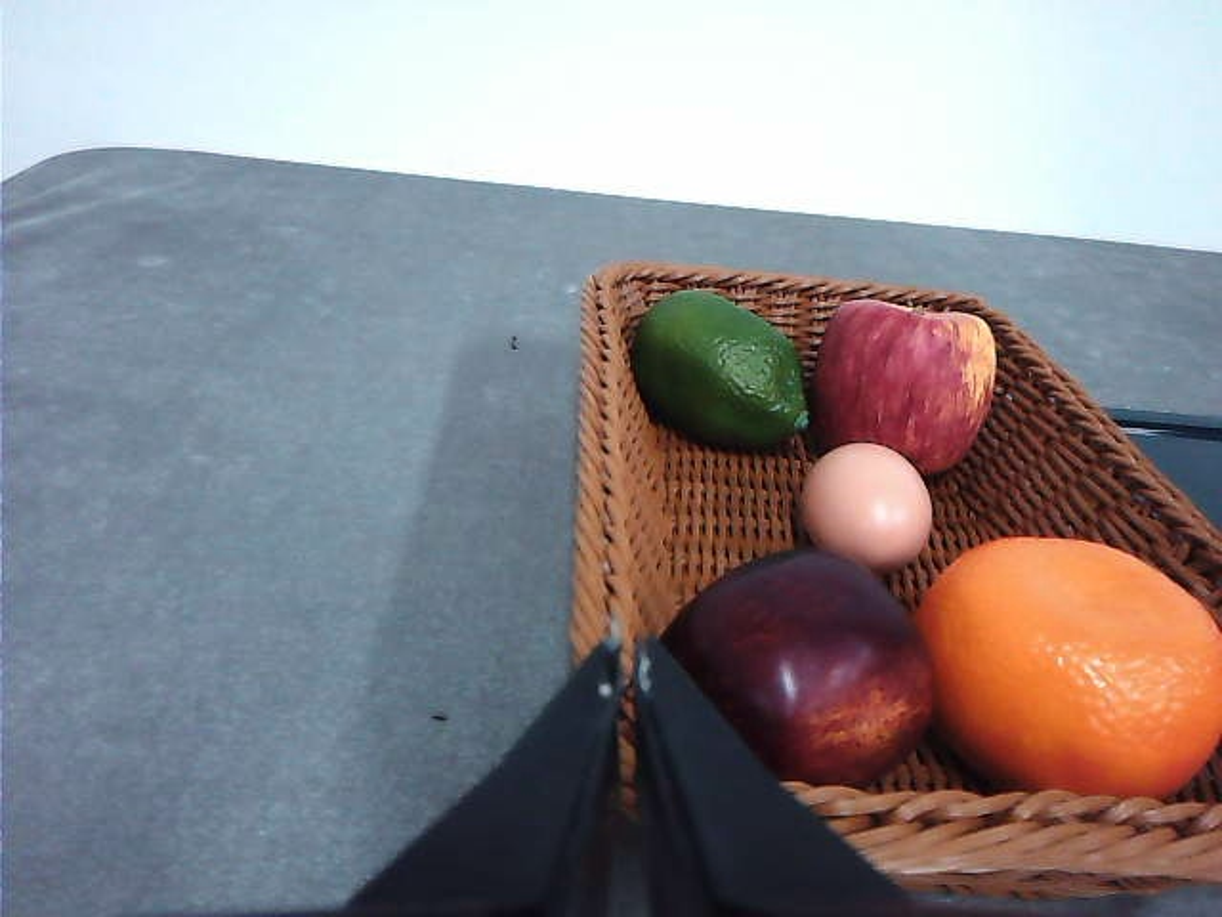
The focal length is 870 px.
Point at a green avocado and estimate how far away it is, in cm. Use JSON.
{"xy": [720, 369], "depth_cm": 34.7}
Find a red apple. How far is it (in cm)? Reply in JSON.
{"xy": [907, 379], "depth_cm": 33.1}
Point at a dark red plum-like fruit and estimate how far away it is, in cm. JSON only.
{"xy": [812, 661], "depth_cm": 19.8}
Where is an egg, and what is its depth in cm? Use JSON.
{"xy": [869, 505], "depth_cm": 28.7}
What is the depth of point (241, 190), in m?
0.618
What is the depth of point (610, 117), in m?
0.674
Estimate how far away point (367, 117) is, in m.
0.666
